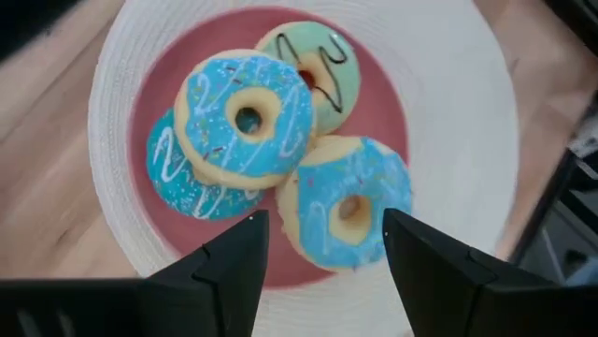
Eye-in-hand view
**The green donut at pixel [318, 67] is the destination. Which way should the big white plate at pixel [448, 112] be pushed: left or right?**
Left.

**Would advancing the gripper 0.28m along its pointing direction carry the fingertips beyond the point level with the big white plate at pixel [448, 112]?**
Yes.

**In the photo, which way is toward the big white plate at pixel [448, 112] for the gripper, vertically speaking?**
Up.

